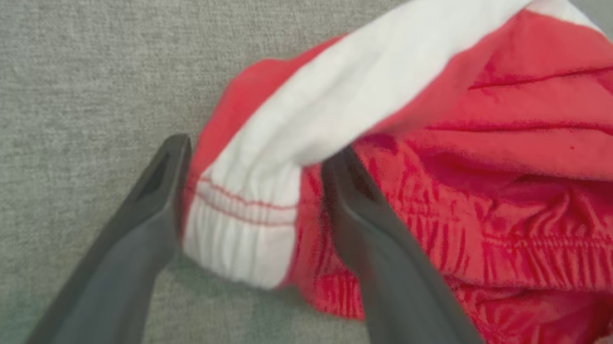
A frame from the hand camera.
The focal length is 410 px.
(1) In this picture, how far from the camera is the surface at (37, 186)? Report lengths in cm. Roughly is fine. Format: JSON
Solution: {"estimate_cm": 9}
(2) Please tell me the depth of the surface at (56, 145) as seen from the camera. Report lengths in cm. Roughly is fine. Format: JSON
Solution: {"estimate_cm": 10}
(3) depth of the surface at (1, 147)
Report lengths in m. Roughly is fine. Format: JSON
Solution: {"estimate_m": 0.09}
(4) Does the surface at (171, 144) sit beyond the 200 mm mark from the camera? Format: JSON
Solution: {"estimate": false}
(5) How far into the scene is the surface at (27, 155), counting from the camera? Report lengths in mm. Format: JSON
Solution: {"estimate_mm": 93}
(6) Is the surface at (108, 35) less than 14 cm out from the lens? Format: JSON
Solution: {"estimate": true}
